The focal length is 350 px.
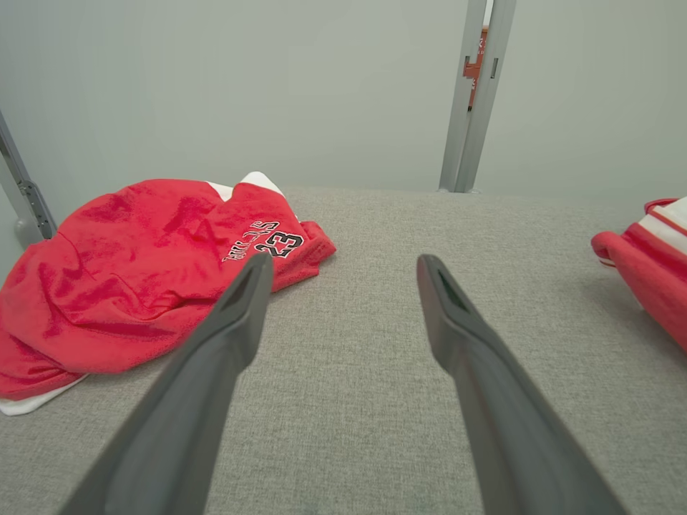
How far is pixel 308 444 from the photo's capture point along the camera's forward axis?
0.183 metres

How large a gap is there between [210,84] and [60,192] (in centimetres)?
47.1

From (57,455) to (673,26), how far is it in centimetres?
96.0

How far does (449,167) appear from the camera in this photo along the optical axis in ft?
2.397

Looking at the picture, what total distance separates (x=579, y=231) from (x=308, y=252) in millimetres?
277

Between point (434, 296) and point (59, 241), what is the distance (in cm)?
28.6

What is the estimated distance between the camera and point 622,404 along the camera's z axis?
0.200 m

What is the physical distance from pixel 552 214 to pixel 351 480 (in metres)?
0.352

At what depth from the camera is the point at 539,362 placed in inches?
8.76

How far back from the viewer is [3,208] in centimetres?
56.0

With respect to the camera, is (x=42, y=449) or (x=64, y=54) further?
(x=64, y=54)

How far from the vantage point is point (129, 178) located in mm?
757

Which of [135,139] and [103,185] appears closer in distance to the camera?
[135,139]

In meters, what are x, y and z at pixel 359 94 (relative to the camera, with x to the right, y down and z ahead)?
(0.030, -0.311, 0.653)

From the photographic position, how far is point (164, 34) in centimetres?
60.0

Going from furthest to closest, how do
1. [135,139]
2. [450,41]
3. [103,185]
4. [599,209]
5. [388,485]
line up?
[103,185] → [135,139] → [450,41] → [599,209] → [388,485]

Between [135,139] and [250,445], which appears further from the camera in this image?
[135,139]

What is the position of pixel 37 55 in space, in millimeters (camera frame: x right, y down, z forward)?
(-591, -391, 617)

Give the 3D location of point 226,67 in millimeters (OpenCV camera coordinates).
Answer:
(-219, -356, 631)

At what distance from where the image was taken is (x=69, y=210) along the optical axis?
2.641ft

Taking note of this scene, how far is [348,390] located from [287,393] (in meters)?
0.036

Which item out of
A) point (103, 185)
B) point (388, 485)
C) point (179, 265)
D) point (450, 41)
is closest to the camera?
point (388, 485)

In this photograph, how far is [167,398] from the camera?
62 mm
